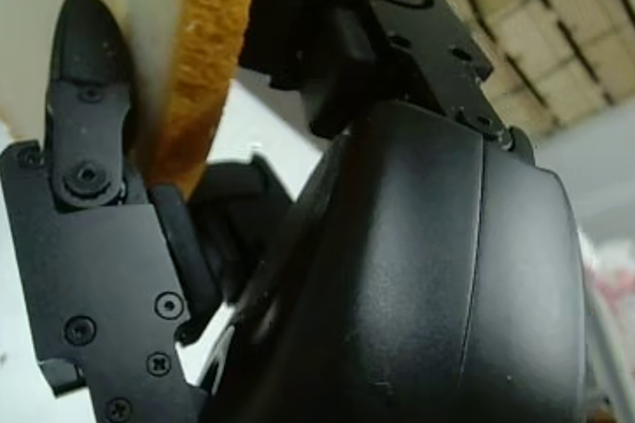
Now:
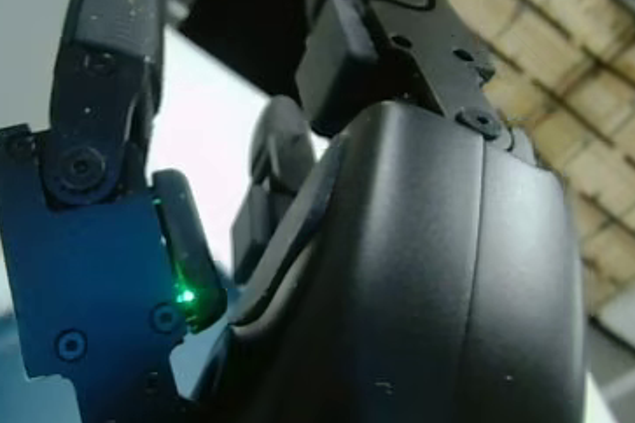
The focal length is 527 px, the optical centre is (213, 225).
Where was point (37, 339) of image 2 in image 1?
on the gripper
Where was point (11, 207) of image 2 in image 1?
on the gripper
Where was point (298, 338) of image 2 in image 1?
on the gripper
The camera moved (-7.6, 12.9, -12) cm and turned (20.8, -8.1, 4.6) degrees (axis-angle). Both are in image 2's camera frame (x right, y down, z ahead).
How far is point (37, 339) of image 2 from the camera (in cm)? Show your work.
In image 1: it moves with the camera, so can't triangulate
Estimated depth ≈ 7.3 cm
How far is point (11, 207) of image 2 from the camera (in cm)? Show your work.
In image 1: it moves with the camera, so can't triangulate
Estimated depth ≈ 7.7 cm
